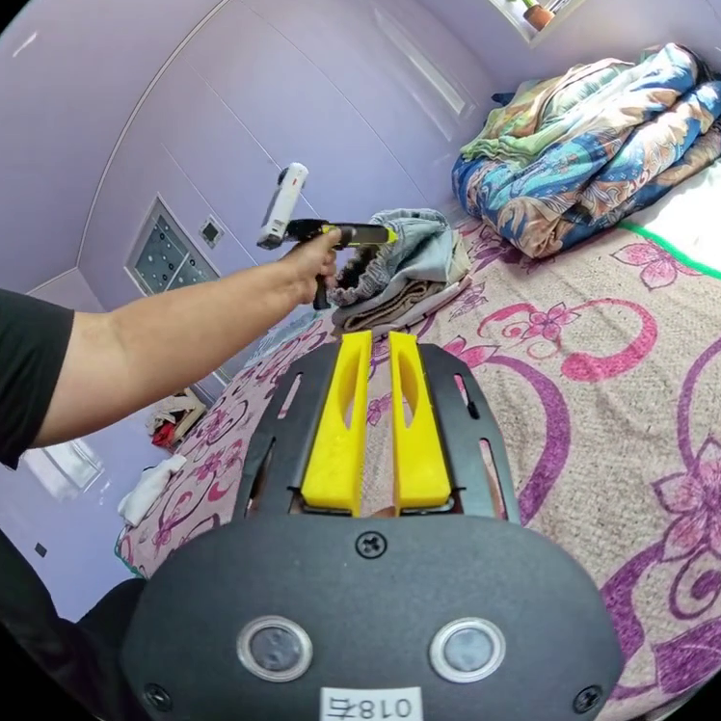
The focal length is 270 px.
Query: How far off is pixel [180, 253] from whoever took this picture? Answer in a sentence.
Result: Pixel [180, 253] lies at roughly 163.1cm from the camera.
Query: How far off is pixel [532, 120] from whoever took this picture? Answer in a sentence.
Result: Pixel [532, 120] lies at roughly 35.4cm from the camera.
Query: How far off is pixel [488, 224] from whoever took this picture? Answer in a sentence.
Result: Pixel [488, 224] lies at roughly 53.7cm from the camera.
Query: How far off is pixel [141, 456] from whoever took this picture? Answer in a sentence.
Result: Pixel [141, 456] lies at roughly 190.4cm from the camera.
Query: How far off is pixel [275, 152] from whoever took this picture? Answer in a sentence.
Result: Pixel [275, 152] lies at roughly 118.5cm from the camera.
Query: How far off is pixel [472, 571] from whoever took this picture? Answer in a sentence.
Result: Pixel [472, 571] lies at roughly 4.1cm from the camera.
